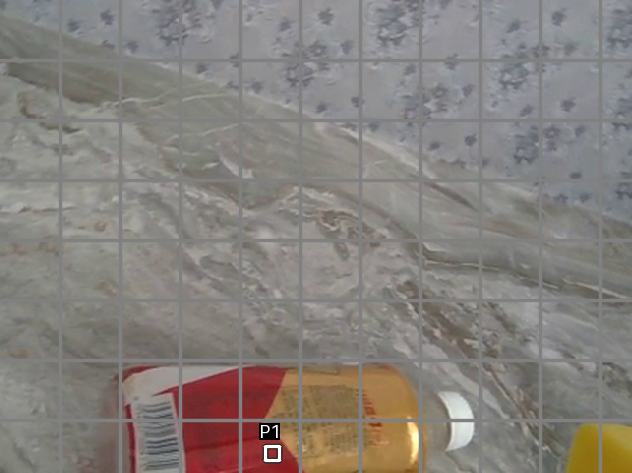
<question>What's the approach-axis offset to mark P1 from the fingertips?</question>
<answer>approximately 0.111 meters</answer>
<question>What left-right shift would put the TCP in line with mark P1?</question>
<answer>right by 0.004 meters</answer>
